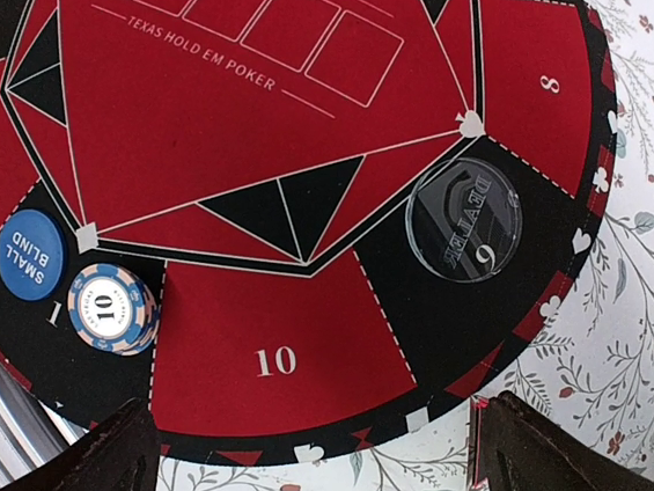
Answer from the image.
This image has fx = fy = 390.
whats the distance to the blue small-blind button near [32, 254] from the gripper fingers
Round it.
~17cm

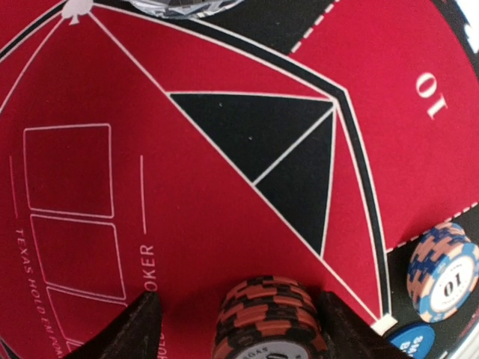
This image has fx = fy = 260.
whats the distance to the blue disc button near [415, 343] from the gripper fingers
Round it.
~11cm

